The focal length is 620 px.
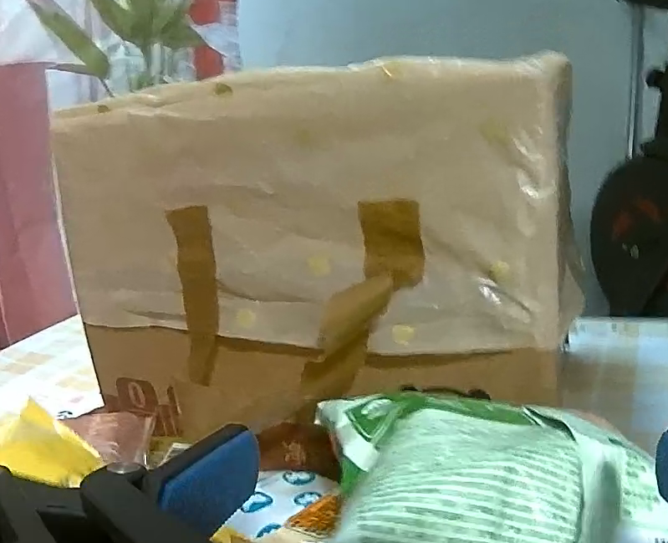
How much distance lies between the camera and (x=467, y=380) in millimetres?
288

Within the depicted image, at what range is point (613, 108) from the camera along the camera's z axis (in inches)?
63.47

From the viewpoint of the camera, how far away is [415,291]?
0.928ft

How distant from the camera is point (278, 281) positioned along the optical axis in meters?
0.311

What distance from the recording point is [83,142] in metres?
0.345

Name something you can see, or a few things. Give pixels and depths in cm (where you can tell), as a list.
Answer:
- green-and-white snack bag (496, 504)
- blue-dotted white sachet (274, 499): 27.5 cm

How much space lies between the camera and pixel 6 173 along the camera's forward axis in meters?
0.673

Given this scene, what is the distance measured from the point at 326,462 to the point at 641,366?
0.831ft

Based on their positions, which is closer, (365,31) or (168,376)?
(168,376)

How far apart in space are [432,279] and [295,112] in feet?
0.324

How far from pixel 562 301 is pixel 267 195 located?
149 mm

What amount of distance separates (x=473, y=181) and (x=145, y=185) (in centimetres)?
17.9

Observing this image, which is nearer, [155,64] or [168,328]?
[168,328]

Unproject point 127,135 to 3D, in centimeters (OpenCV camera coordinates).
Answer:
(-11.6, -7.3, 32.7)

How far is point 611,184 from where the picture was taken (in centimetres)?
146.2

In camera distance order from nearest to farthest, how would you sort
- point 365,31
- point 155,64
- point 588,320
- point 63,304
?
point 588,320 < point 63,304 < point 155,64 < point 365,31

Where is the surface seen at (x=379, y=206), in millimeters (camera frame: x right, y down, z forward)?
(20, -29, 278)

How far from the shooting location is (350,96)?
0.875 ft
